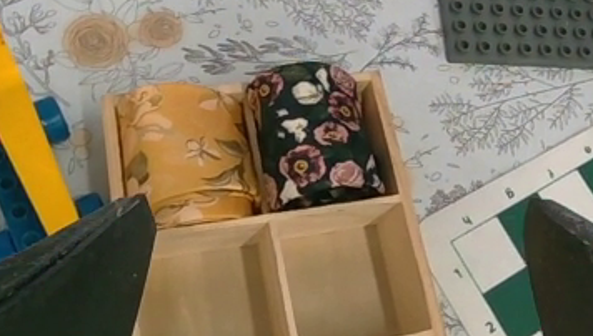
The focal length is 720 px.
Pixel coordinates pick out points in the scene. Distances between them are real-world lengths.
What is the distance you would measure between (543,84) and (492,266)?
0.478 feet

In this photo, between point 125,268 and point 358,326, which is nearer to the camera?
point 125,268

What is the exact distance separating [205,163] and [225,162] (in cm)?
1.1

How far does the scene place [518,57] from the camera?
49.8cm

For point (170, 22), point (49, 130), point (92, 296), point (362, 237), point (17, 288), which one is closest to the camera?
point (17, 288)

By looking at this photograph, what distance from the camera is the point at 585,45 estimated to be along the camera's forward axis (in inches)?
20.13

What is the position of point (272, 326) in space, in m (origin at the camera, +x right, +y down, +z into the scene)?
(-0.013, 0.089, 0.412)

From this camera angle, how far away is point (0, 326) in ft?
0.29

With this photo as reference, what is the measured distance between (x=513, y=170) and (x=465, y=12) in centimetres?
12.0

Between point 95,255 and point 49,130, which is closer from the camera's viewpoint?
point 95,255

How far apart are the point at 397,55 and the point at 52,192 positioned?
0.850 ft

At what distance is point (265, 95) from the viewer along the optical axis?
1.250 ft

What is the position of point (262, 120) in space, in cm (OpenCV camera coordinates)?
(-1.7, -2.6, 38.2)

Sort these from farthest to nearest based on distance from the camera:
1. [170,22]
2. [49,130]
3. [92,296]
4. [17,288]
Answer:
[170,22], [49,130], [92,296], [17,288]

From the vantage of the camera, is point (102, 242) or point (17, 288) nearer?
point (17, 288)

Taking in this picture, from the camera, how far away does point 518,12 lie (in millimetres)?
511

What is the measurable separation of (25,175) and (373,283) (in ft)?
0.70

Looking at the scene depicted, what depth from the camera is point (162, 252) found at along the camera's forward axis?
1.318ft

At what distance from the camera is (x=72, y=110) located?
437mm

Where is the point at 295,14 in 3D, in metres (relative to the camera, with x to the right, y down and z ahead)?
(0.000, -0.106, 0.487)

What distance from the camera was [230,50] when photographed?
470mm

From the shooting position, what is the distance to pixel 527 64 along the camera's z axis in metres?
0.50

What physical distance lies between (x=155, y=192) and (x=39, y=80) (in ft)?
0.45
